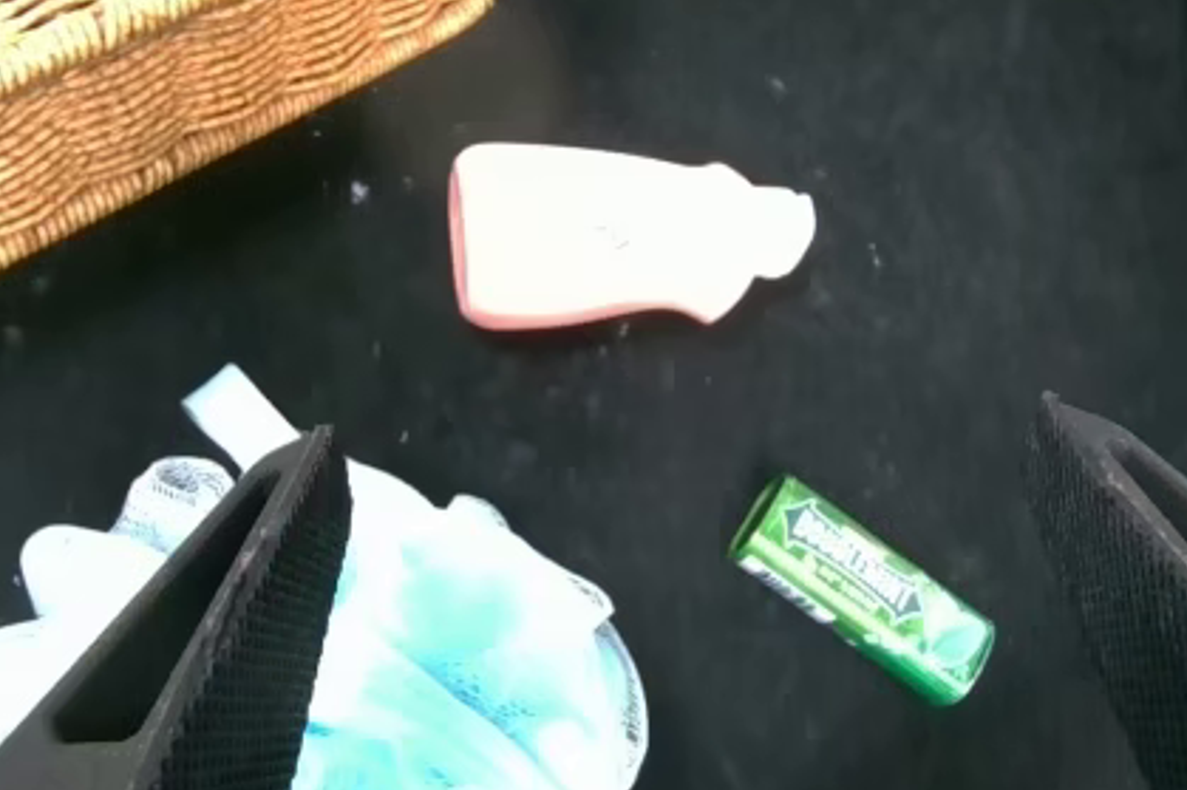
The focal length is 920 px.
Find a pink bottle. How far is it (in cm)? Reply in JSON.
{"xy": [601, 236], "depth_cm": 26.5}
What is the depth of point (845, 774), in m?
0.267
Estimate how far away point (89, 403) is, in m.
0.240
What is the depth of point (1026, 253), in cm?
34.2
